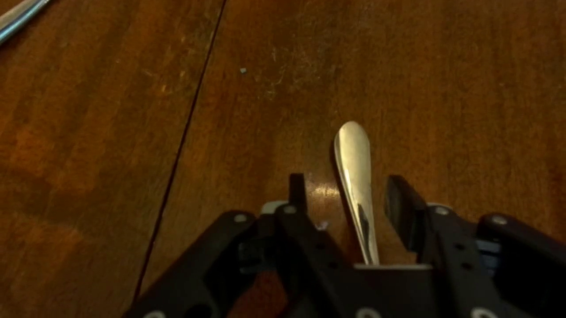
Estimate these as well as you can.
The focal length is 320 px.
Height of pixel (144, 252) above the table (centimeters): 0.0
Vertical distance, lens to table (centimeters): 18.6
